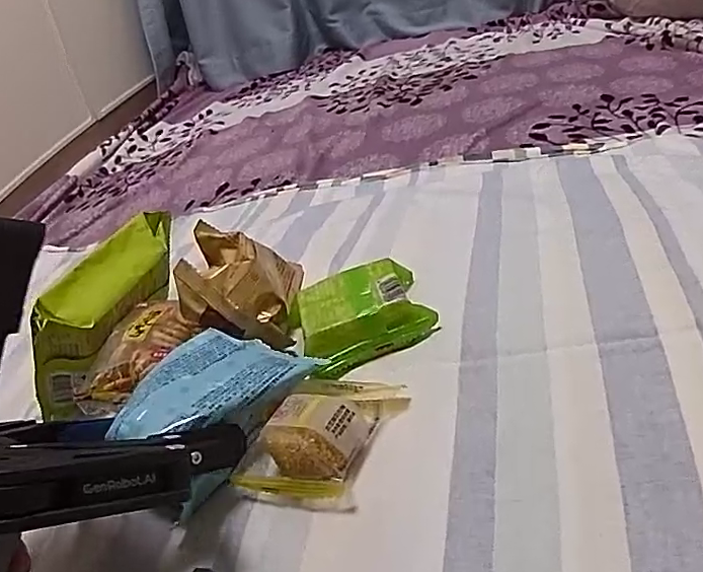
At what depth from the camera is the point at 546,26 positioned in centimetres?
124.0

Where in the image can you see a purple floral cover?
(486,90)

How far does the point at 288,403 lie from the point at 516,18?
4.296 ft

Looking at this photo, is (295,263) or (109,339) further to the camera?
(295,263)

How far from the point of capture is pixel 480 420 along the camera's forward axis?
25.2 cm

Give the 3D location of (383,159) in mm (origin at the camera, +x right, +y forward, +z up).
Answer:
(38, 816, 167)

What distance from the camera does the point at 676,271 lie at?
29.7 centimetres

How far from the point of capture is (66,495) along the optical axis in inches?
7.00

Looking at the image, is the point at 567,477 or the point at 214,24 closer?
the point at 567,477

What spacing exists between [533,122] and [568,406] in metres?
0.64

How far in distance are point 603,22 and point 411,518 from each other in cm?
123.5

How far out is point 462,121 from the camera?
0.87 m

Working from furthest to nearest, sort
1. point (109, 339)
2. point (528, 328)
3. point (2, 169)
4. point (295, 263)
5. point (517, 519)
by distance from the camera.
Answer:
point (2, 169)
point (295, 263)
point (109, 339)
point (528, 328)
point (517, 519)

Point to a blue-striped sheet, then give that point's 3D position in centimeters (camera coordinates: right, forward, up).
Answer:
[537, 435], at (7.3, 23.3, -5.9)

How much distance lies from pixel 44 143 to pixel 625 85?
113.8cm

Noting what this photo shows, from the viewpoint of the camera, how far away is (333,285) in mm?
345

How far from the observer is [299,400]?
26.5 cm

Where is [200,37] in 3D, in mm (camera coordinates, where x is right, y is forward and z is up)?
(-428, 1561, 672)

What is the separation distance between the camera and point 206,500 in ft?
0.87
